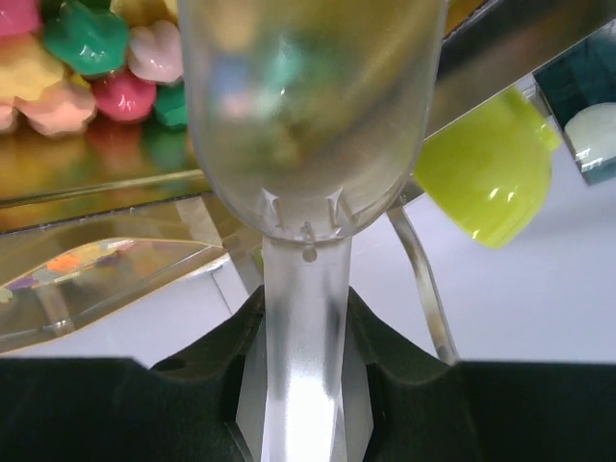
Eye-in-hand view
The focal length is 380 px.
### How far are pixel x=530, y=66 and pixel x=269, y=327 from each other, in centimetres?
That's roughly 13.2 cm.

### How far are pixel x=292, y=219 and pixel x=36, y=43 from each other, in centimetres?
That's roughly 8.8 cm.

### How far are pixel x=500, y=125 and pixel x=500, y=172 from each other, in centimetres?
That's roughly 2.3 cm.

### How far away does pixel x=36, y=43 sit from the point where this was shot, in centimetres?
About 10.6 cm from the camera.

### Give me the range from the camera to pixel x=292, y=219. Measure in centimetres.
The camera is 10.4 cm from pixel x=292, y=219.

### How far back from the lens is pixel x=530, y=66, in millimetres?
I'd estimate 138 mm.

